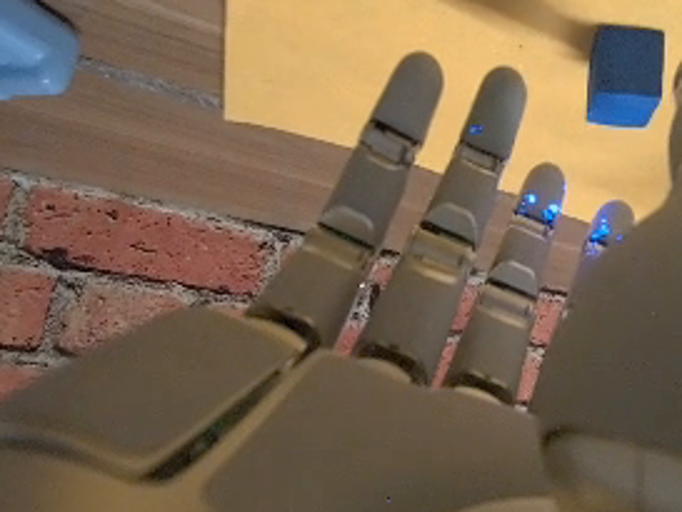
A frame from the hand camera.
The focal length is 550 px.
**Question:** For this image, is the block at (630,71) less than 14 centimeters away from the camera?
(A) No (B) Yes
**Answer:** (A) No

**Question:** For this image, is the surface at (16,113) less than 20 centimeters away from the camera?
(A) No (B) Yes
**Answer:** (A) No

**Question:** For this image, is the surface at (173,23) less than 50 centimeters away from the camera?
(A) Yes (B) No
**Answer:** (A) Yes

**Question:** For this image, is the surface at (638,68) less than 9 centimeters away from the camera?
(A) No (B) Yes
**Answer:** (A) No

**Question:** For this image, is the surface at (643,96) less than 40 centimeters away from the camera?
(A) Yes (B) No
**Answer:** (A) Yes

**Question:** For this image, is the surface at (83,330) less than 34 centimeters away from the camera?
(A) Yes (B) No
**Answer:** (B) No

